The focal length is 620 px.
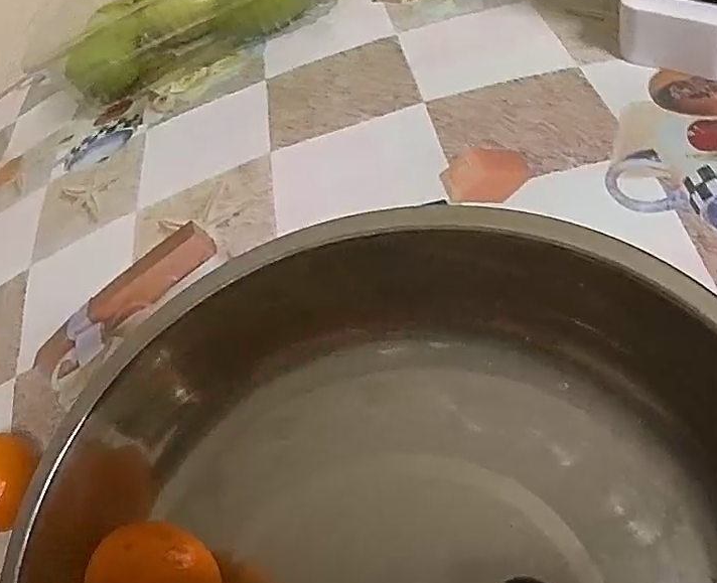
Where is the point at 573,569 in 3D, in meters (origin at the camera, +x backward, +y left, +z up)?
(-0.135, -0.053, -0.068)

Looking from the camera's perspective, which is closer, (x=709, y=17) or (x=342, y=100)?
(x=709, y=17)

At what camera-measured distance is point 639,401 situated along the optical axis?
0.481ft

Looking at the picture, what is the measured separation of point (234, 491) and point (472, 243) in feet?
0.329

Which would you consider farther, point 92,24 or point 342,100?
point 92,24

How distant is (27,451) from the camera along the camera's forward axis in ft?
0.659

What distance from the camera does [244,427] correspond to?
18.5 cm

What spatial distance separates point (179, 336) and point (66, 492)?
0.060m

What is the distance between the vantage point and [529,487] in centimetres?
15.0

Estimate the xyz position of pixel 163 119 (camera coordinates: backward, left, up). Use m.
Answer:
(-0.307, 0.102, 0.094)

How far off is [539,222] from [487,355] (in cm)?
4.1

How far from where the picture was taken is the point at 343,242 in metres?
0.174

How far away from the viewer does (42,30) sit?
1.107 ft

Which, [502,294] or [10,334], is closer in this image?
[502,294]

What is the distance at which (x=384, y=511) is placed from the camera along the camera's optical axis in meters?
0.160

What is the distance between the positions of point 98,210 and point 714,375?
26.7 cm

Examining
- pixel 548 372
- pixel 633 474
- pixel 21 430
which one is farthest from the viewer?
pixel 21 430

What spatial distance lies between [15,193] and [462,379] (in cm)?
29.8

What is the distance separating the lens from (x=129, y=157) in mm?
298

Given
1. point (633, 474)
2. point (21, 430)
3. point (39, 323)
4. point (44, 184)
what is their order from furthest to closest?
point (44, 184) > point (39, 323) > point (21, 430) > point (633, 474)

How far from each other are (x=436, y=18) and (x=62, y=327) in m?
0.222

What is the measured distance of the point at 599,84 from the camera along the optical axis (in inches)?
8.99

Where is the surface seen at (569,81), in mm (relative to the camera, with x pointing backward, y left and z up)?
(-233, -82, 90)
